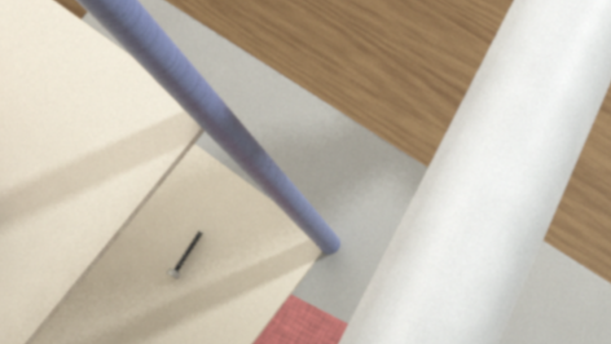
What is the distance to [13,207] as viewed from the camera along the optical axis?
51.6 cm

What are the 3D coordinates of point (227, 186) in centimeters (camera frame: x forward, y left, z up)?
(82.3, 6.6, -1.2)

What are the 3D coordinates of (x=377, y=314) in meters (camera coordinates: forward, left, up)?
(0.285, -0.022, -0.043)

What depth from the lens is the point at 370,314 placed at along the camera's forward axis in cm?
28.6

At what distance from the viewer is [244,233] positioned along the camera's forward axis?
31.76 inches

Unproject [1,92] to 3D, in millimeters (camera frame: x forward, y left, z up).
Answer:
(539, 165, 44)

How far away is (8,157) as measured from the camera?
0.526m

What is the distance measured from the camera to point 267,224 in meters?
0.804

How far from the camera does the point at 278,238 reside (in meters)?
0.798

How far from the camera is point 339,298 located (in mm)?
778

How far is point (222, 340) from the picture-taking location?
784 millimetres

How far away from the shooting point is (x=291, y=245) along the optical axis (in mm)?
794
